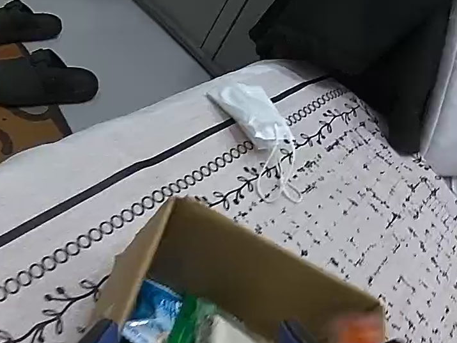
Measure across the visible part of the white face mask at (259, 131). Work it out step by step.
True span ≈ 13.6 cm
Endpoints: (233, 81), (295, 201)
Apparent span = √((295 - 233)² + (201 - 81)²) = 135 px
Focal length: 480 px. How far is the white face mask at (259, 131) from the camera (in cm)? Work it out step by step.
Distance from the camera = focal length × true span / apparent span = 480 × 13.6 / 135 = 48.4 cm
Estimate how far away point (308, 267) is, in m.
0.279
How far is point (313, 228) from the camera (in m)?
0.429
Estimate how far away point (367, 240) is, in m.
0.452
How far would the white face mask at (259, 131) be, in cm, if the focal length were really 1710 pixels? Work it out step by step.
Distance from the camera = focal length × true span / apparent span = 1710 × 13.6 / 135 = 172.3 cm
